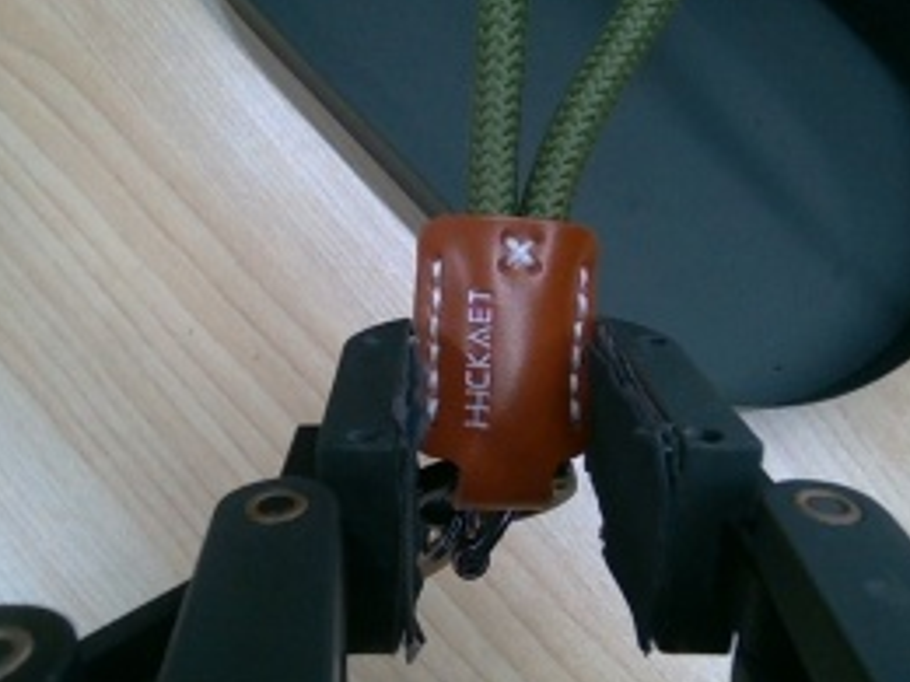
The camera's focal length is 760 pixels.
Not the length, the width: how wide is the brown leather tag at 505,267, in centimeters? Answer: 1.9
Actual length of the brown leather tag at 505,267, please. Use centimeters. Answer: 3.3
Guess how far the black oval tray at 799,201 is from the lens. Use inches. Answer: 9.4
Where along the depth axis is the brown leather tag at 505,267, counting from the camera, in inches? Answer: 3.3
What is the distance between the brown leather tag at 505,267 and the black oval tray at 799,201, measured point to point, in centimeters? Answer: 19.2
